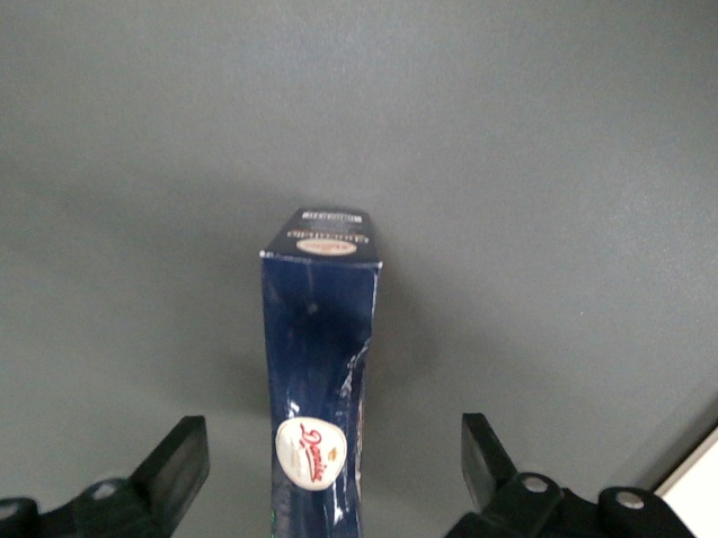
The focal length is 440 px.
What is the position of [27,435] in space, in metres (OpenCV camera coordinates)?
(-0.186, 0.093, 0.244)

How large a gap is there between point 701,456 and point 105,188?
1.114 ft

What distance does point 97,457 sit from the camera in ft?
0.800

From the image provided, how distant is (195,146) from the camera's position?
0.716 feet

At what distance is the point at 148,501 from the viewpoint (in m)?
0.111

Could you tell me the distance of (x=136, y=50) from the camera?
21.2cm

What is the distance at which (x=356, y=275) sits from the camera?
0.125 metres

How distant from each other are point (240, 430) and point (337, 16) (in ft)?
0.712

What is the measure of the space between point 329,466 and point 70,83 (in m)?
0.217

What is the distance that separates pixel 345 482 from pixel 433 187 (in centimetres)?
13.9

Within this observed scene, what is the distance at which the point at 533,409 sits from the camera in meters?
0.230

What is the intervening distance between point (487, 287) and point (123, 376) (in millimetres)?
202

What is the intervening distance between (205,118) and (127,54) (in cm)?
4.7

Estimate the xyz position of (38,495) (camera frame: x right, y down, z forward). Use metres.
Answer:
(-0.181, 0.128, 0.246)

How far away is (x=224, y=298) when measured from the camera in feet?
0.757

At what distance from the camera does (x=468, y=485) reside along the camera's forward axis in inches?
5.35

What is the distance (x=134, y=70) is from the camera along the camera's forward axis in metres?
0.213

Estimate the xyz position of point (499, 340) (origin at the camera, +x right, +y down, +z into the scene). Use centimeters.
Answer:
(7.4, 3.7, 22.7)
